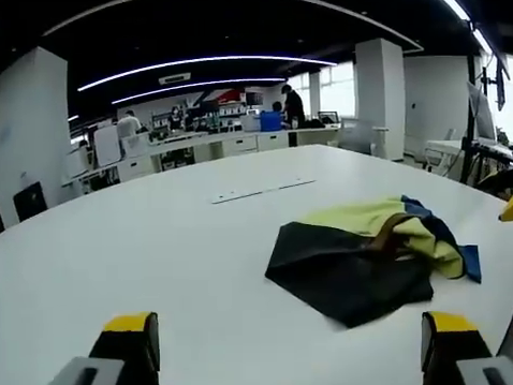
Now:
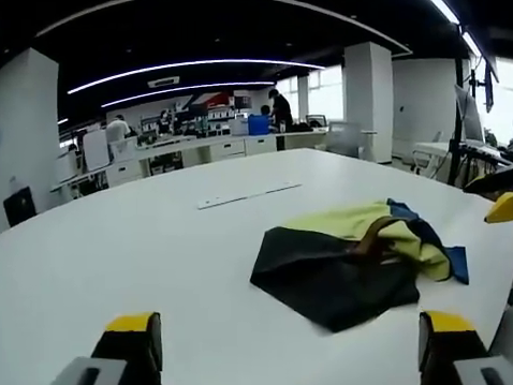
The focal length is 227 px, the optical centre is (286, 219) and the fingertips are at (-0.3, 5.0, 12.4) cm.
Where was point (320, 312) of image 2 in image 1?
[334, 307]
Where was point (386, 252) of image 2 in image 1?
[401, 249]
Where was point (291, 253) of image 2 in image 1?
[307, 248]
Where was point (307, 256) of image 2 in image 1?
[323, 252]
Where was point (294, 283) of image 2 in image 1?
[309, 278]
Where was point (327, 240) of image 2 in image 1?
[343, 236]
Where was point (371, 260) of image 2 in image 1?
[386, 256]
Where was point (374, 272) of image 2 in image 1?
[388, 269]
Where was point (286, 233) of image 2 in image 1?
[301, 228]
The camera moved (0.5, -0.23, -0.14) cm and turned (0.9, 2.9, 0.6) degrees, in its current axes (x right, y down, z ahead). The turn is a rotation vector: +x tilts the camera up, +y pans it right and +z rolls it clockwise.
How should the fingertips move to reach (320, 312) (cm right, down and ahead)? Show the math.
In image 1: (334, 307)
Lens distortion: small
Without the rotation = (334, 307) rotated by (-0.9, -2.9, -0.6) degrees = (323, 310)
Parallax in x = 323 − 320 = 3 px, too small to triangulate
Depth by eye ≈ 22.3 cm
Right of the camera ≈ 3.5 cm
Down from the camera ≈ 9.8 cm
From the fingertips = (right, down, depth) − fingertips = (3.5, 9.8, 22.3) − (-0.3, 5.0, 12.4) = (3.8, 4.8, 9.9) cm
Between the fingers? no
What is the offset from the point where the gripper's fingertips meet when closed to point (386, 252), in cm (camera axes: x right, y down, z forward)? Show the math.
In image 1: (401, 249)
Lens distortion: too large to triangulate
Depth by eye ≈ 30.5 cm
Right of the camera ≈ 14.6 cm
Down from the camera ≈ 4.8 cm
From the fingertips = (right, down, depth) − fingertips = (14.6, 4.8, 30.5) − (-0.3, 5.0, 12.4) = (14.9, -0.2, 18.1) cm
Between the fingers? no
